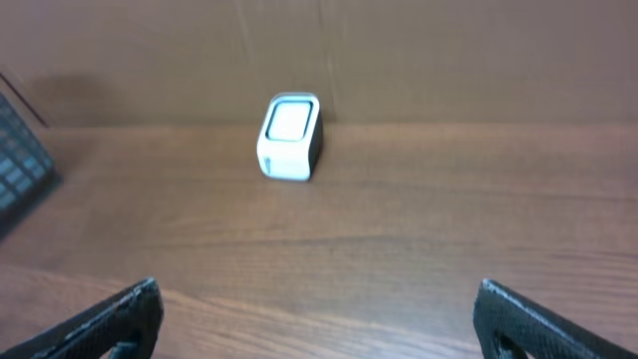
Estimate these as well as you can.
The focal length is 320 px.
Q: Quick one: depth of the scanner at [290, 136]?
A: ~20.2 inches
Q: Quick one: depth of the spot at [403, 245]?
A: ~16.2 inches
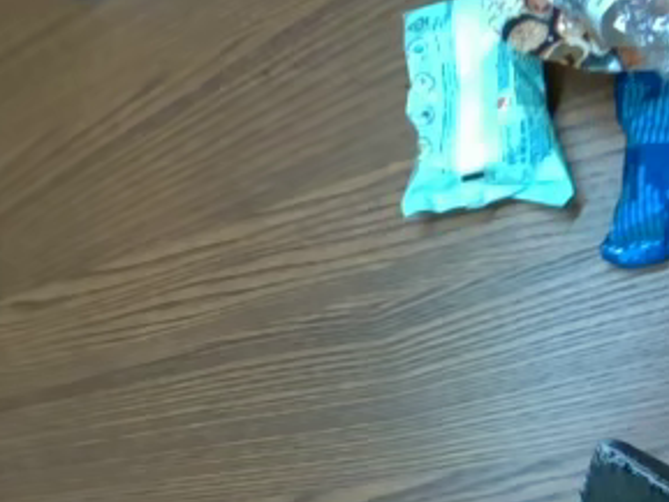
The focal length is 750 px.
Q: Quick one: depth of the spot at [459, 260]?
A: ~15.9 inches
Q: Quick one: depth of the spot at [15, 447]?
A: ~20.0 inches
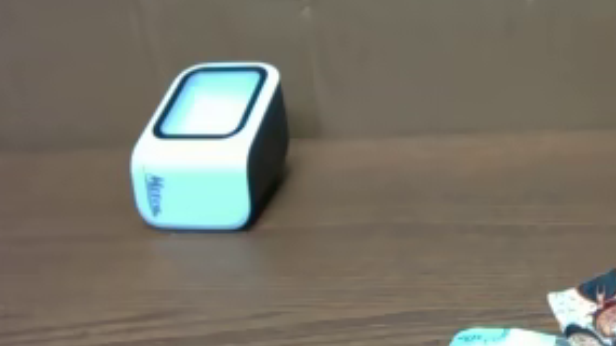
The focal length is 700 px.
Q: Quick one: depth of the scanner at [210, 150]?
A: ~20.1 inches
Q: Quick one: depth of the spot at [442, 31]?
A: ~23.2 inches
